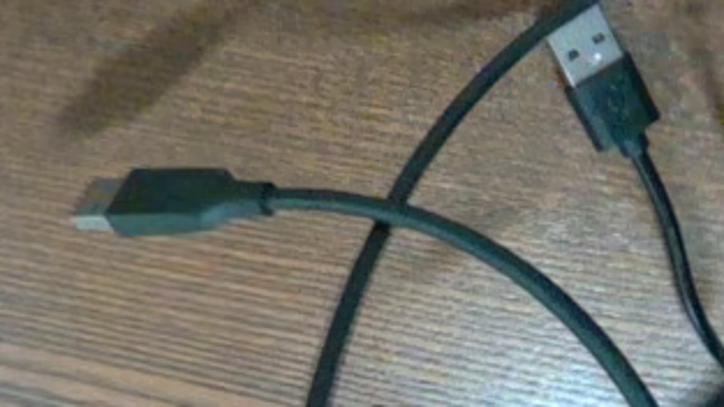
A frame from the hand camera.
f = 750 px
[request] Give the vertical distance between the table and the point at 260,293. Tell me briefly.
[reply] Its height is 0.000 m.
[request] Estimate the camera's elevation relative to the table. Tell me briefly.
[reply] The camera is at 0.182 m.
